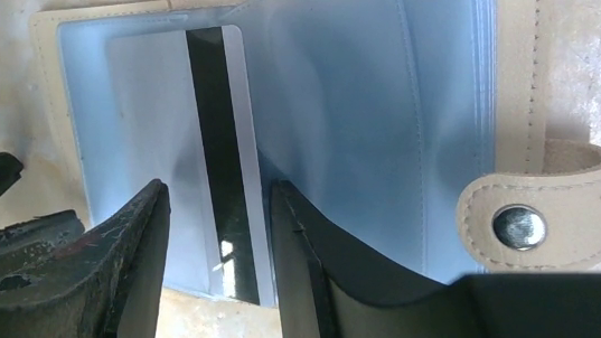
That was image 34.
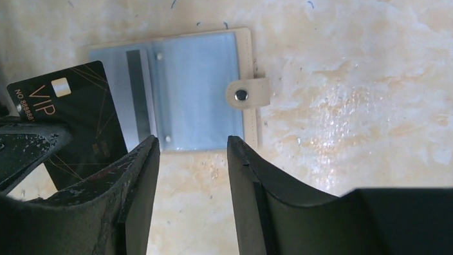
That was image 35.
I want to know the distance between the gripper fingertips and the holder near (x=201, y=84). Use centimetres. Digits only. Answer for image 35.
9.9
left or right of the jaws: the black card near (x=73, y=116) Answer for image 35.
left
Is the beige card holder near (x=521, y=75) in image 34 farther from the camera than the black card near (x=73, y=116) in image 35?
Nope.
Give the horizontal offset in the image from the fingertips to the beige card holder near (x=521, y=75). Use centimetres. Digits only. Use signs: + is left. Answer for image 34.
-7.3
